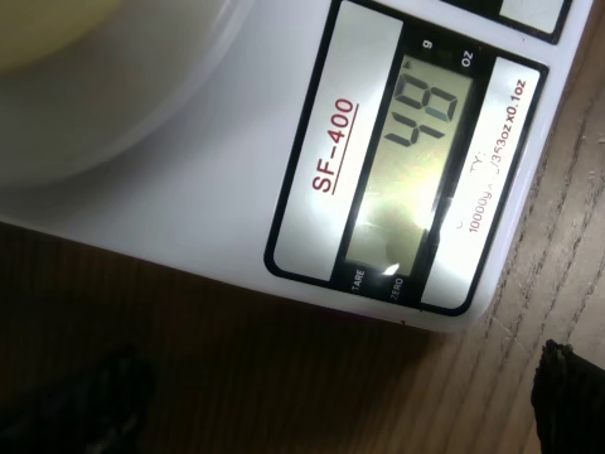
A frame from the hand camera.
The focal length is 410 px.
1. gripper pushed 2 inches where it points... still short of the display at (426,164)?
no
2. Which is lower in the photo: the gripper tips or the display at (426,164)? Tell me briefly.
The gripper tips are lower in the photo.
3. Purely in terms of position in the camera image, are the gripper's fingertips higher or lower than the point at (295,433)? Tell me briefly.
In the camera image, the gripper's fingertips appear higher than the point at (295,433).
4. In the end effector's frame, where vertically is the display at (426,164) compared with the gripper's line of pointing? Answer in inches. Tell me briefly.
Estimate: 1.6 inches up.
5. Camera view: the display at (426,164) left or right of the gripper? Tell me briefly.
Easy: right.
